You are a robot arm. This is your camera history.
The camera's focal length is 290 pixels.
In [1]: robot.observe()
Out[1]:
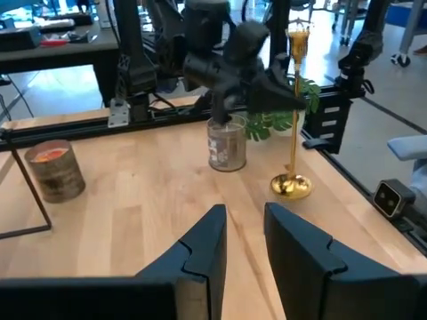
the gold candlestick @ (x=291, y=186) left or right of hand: right
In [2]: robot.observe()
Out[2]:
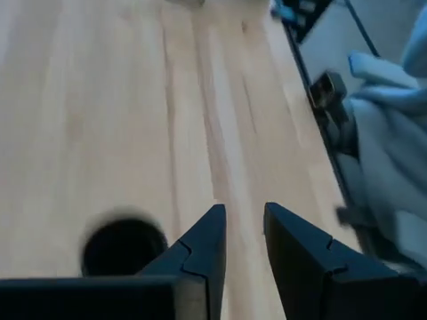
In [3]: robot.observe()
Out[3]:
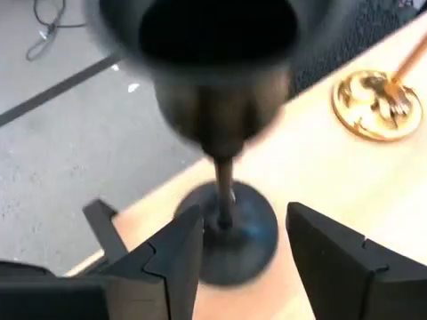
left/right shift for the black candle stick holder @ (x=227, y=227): left by 0.4 cm
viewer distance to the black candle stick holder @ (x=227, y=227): 16.7 cm
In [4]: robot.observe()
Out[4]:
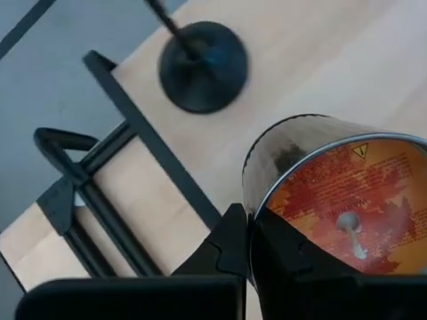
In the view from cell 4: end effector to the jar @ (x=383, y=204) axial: 1.6 cm
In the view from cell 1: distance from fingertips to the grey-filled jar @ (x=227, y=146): 43.2 cm
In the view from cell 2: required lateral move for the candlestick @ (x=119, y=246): left
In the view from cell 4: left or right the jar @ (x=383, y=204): right
